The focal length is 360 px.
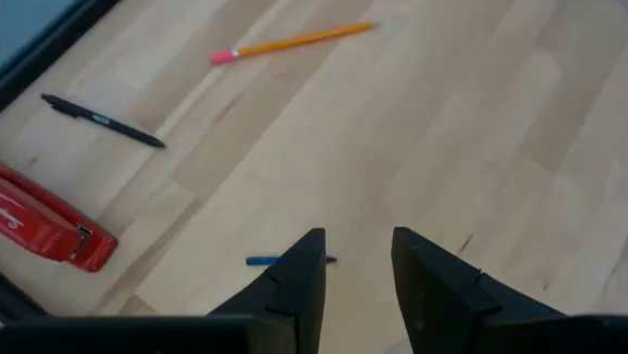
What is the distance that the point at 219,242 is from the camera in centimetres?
35.7

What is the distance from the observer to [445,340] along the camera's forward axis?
6.7 cm

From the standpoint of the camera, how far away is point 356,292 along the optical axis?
344 mm

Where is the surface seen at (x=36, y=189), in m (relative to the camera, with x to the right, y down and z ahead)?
(-0.274, 0.012, 0.355)

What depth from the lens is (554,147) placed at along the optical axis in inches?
15.22

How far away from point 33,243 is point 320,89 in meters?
0.30

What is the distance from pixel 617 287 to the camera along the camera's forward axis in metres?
0.35

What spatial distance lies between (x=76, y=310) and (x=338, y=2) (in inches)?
17.19

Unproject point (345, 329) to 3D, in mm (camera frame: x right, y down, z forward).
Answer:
(30, 146, 335)

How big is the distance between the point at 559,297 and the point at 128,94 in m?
0.50

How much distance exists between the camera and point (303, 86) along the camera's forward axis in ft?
1.32

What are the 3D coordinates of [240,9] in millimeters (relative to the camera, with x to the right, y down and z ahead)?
(-88, -200, 430)

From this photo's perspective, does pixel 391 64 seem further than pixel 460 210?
Yes

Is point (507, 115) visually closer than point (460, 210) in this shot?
No

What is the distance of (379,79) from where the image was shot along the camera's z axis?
0.41 meters

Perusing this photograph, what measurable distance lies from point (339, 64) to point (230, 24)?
0.14 meters

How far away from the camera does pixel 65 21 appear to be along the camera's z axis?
15.89 inches

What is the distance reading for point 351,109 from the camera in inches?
15.63

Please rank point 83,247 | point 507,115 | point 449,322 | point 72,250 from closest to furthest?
1. point 449,322
2. point 72,250
3. point 83,247
4. point 507,115

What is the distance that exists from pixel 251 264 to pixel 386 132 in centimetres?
20.1

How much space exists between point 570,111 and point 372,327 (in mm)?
332

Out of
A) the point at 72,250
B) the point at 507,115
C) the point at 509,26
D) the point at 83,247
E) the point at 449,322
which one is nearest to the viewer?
the point at 449,322
